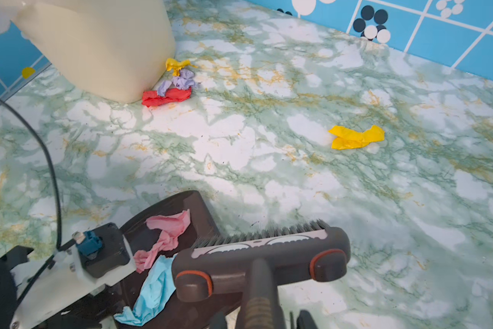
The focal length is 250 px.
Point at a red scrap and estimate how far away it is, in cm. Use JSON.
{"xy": [175, 95], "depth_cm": 47.8}
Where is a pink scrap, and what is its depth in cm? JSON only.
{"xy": [173, 225], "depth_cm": 33.9}
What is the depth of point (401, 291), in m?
0.31
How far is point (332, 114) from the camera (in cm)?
43.9
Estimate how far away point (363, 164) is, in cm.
39.4
